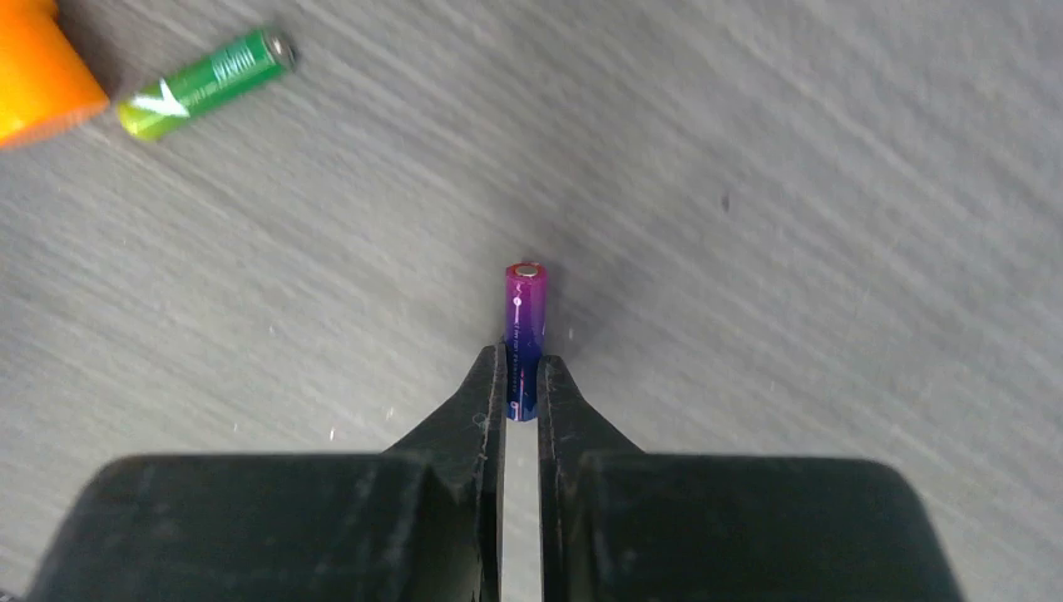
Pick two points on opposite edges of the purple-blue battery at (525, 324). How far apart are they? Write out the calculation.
Actual size ≈ 3.8 cm
Edge pixels: (524, 420), (527, 262)
Size in pixels = √((527 - 524)² + (420 - 262)²) = 158 px
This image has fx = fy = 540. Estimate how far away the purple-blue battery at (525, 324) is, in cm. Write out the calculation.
Depth = focal length · actual size / size in pixels = 540 · 3.8 / 158 = 13.0 cm
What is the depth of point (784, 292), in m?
0.138
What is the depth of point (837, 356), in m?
0.145
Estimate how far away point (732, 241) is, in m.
0.134
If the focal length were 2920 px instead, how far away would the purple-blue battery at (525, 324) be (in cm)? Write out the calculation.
Depth = focal length · actual size / size in pixels = 2920 · 3.8 / 158 = 70.2 cm
